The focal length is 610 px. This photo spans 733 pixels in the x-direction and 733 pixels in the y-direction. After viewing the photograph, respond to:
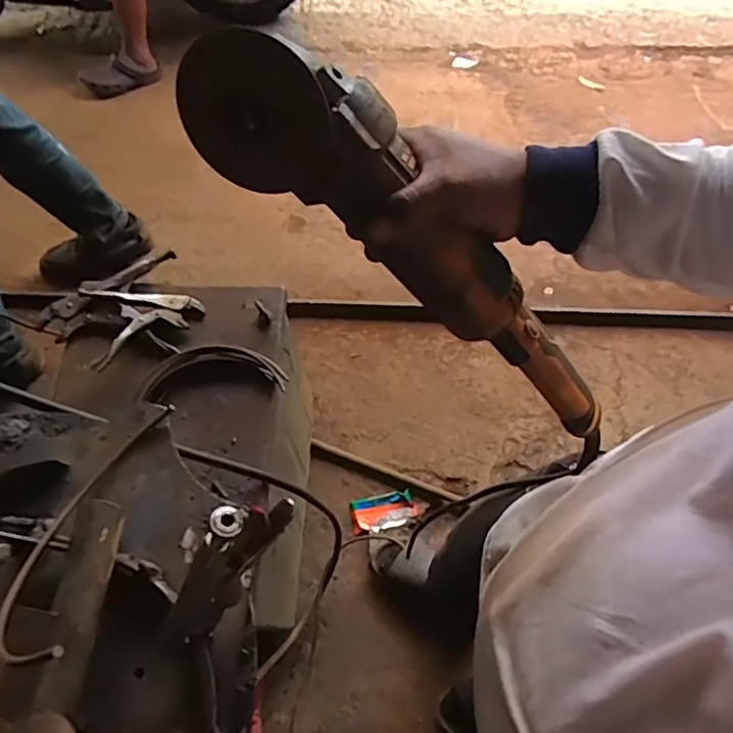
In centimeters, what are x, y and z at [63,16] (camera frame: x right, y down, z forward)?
(-100.6, -116.2, 202.0)

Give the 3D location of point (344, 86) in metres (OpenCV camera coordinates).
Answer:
(-0.013, -0.167, 0.363)

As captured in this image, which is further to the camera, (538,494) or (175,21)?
(175,21)

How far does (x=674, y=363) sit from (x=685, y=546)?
1267 millimetres

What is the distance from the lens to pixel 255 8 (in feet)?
6.83

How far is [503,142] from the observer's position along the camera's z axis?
1.94m

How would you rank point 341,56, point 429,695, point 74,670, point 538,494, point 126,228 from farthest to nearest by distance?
point 341,56 > point 126,228 > point 429,695 > point 538,494 > point 74,670

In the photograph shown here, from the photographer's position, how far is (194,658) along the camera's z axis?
427 millimetres

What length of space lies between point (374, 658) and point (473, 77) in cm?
177.8

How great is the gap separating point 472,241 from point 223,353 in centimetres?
54.1

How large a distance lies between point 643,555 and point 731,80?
225.6 centimetres

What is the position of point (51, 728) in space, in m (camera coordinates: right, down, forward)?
(-0.134, 0.153, 0.258)

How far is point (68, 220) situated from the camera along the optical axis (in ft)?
4.53

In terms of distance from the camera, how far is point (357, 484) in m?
1.31

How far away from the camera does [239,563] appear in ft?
1.16

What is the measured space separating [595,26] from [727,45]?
45.6 cm

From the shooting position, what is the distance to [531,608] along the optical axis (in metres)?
0.31

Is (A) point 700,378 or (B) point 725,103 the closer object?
(A) point 700,378

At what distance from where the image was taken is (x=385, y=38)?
7.036 ft

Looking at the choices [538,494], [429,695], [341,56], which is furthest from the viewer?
[341,56]

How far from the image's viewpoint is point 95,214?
1375 mm

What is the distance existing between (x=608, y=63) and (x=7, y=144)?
6.206ft

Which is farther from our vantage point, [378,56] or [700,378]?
[378,56]
